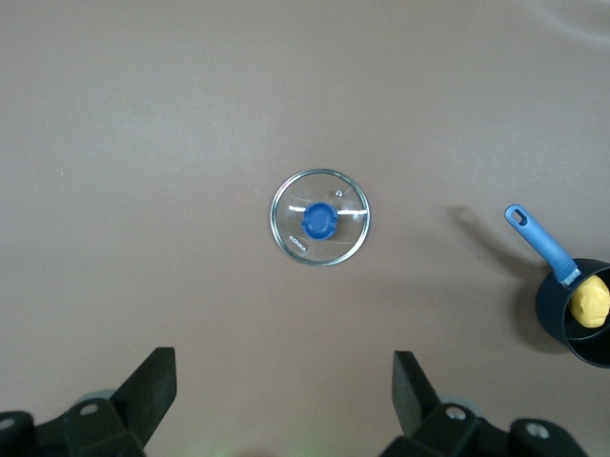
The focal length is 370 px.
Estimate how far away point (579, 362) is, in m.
0.68
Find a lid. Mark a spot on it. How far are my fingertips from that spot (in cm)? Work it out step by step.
Where the fingertips would meet: at (284, 372), depth ≈ 16.4 cm
Lid: at (320, 214), depth ≈ 59.2 cm
Forward = object depth - fingertip depth = 59.2 - 16.4 = 42.8 cm
Right of the fingertips ≈ 3.1 cm
Down from the fingertips ≈ -9.1 cm
Total distance = sqrt(forward^2 + right^2 + down^2) = sqrt(42.8^2 + 3.1^2 + (-9.1)^2) = 43.9 cm
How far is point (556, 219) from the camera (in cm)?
64.6
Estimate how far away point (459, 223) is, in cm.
65.1
